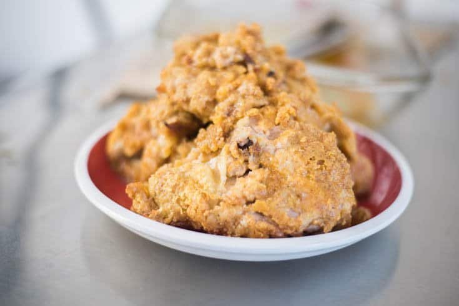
**Question:** What's the overall length of the white ceramic plate seen at column 245, row 244?
**Answer:** About 19.2 centimeters.

**Question:** Can you tell how far the white ceramic plate seen at column 245, row 244 is from the camera?
**Answer:** About 43.4 centimeters.

